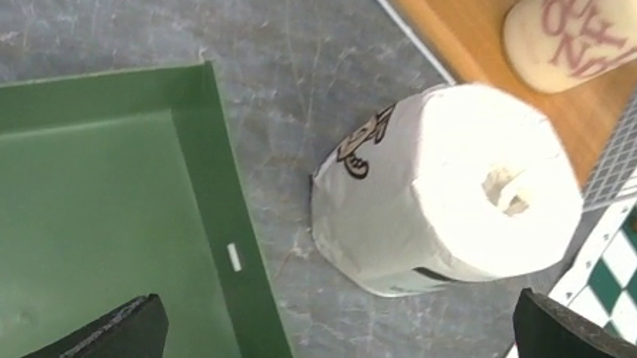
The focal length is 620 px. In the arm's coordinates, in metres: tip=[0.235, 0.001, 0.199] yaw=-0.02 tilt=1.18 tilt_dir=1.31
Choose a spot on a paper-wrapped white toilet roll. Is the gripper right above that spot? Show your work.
Paper-wrapped white toilet roll: pixel (448, 201)
Going straight down, the gripper lands at: (153, 342)
Offset right in the picture: about 0.104 m
Offset up in the picture: about 0.062 m
Picture right, in the arm's axes = (cos(yaw), sin(yaw)) = (cos(-0.02), sin(-0.02)) = (1.000, -0.020)
Picture up, in the arm's axes = (-sin(yaw), cos(yaw)) = (0.020, 1.000)
Move = offset right * picture right + offset up * picture up = 0.104 * (1.000, -0.020) + 0.062 * (0.020, 1.000) = (0.105, 0.060) m
Target = tip + move = (0.235, 0.001) + (0.105, 0.060) = (0.340, 0.061) m
Distance to move = sqrt(0.105^2 + 0.060^2) = 0.121 m
Lined up (within 0.02 m)? 0.121 >= 0.02, so no
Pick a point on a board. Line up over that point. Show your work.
Board: pixel (614, 289)
Going straight down, the gripper lands at: (153, 342)
Offset right in the picture: about 0.367 m
Offset up in the picture: about 0.052 m
Picture right, in the arm's axes = (cos(yaw), sin(yaw)) = (cos(-0.02), sin(-0.02)) = (1.000, -0.020)
Picture up, in the arm's axes = (-sin(yaw), cos(yaw)) = (0.020, 1.000)
Move = offset right * picture right + offset up * picture up = 0.367 * (1.000, -0.020) + 0.052 * (0.020, 1.000) = (0.368, 0.045) m
Target = tip + move = (0.235, 0.001) + (0.368, 0.045) = (0.603, 0.046) m
Distance to move = sqrt(0.368^2 + 0.045^2) = 0.371 m
Lined up before moving (within 0.02 m)? 0.371 >= 0.02, so no
